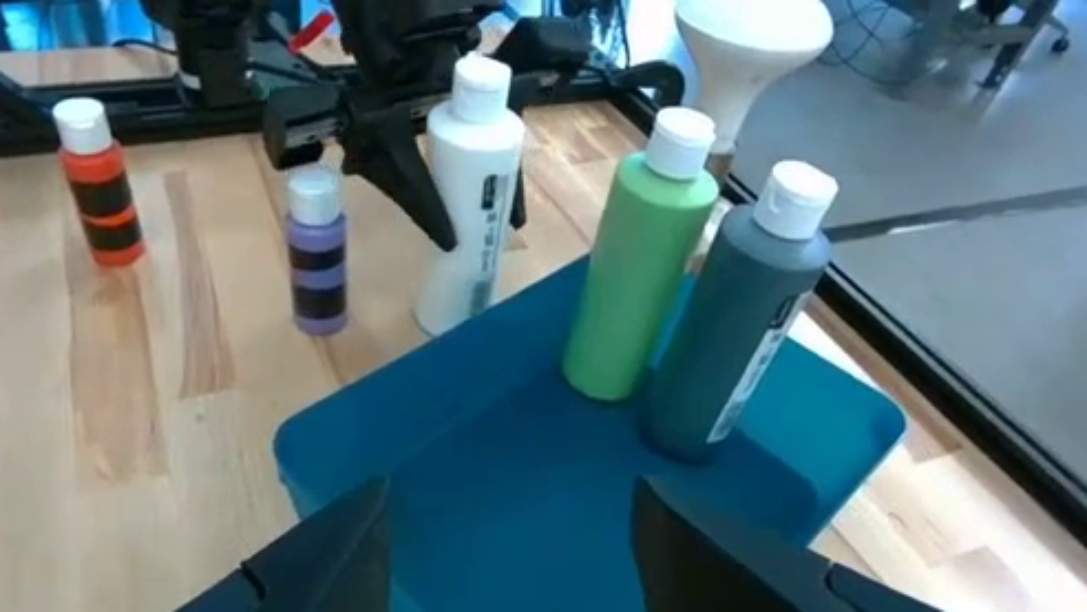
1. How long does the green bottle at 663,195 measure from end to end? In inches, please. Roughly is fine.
6
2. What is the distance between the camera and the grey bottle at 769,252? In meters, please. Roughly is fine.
0.31
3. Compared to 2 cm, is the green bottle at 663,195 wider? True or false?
true
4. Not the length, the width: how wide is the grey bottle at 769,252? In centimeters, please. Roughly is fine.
5
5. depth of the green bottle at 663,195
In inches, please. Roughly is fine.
13
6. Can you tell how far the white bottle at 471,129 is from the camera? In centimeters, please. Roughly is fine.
36
